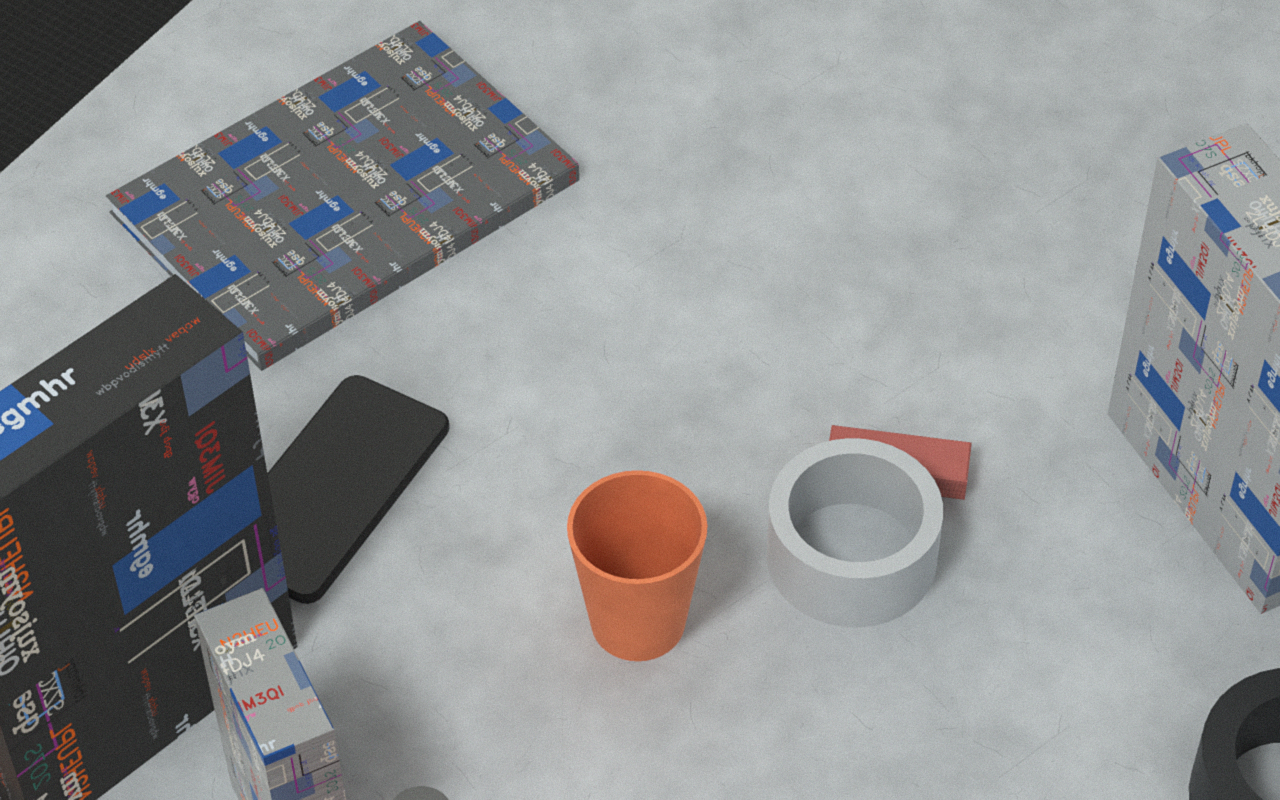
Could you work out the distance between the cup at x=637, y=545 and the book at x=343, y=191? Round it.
1 foot
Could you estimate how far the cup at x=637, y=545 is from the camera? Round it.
5 feet
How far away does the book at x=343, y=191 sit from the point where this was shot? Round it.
6 feet
